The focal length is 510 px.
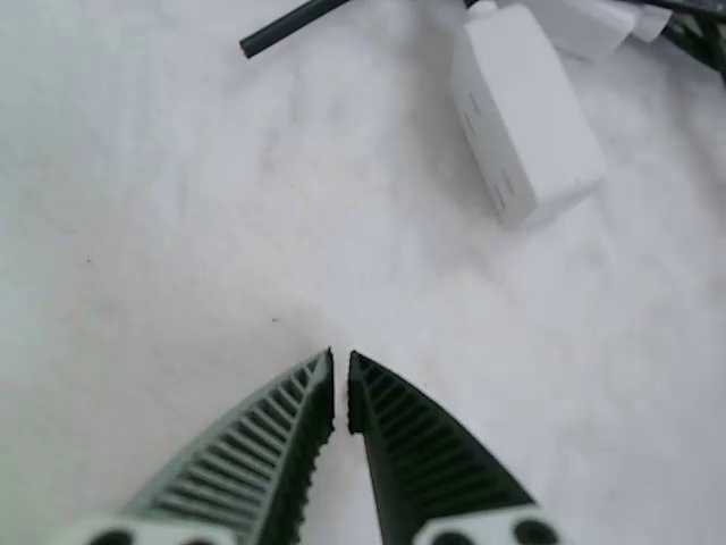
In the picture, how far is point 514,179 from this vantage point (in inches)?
5.56

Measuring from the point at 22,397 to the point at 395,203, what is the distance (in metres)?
0.127

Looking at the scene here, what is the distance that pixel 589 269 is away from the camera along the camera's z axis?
6.03 inches

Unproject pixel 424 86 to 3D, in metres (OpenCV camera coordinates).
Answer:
(0.023, -0.057, 0.163)

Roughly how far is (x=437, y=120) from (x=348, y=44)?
0.036m

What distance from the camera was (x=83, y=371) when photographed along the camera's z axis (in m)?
0.156

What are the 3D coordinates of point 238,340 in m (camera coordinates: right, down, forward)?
(-0.035, 0.022, 0.156)

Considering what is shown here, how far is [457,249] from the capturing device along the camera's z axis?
0.513ft

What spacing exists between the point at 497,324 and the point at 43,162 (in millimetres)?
148

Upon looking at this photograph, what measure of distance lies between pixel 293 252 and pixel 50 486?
10.0 cm

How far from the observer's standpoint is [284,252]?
15.8 centimetres

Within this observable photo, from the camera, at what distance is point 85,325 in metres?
0.158

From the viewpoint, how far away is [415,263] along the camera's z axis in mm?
158

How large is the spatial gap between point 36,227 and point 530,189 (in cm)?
14.7

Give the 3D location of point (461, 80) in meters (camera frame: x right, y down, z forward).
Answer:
(0.032, -0.055, 0.152)

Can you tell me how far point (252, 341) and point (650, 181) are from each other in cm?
12.7

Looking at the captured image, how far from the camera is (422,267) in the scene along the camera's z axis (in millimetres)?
156

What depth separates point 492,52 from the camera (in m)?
0.138
